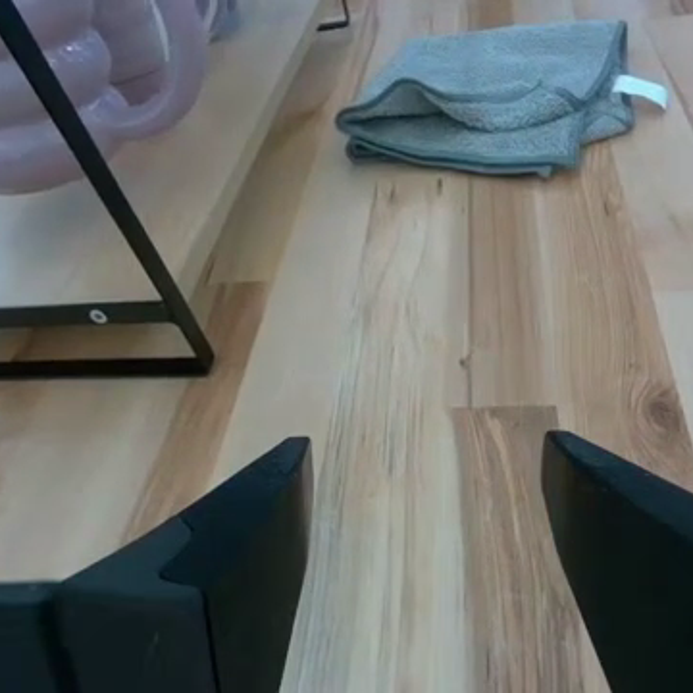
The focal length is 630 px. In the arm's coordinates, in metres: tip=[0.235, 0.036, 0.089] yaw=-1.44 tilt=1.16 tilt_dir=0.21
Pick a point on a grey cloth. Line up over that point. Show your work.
Grey cloth: pixel (486, 102)
Going straight down, the gripper lands at: (465, 671)
Gap right in the image ≈ 0.047 m
Gap up in the image ≈ 0.296 m
Image right, in the arm's axes = (cos(yaw), sin(yaw)) = (cos(-1.44), sin(-1.44)) = (0.130, -0.991)
Image up, in the arm's axes = (-sin(yaw), cos(yaw)) = (0.991, 0.130)
Move = gap right × image right + gap up × image up = 0.047 × (0.130, -0.991) + 0.296 × (0.991, 0.130) = (0.299, -0.008) m
Target = tip + move = (0.235, 0.036) + (0.299, -0.008) = (0.534, 0.028) m
Distance to move = √(0.299² + (-0.008)²) = 0.299 m
Lined up to begin with (within 0.02 m)? 0.299 ≥ 0.02, so no
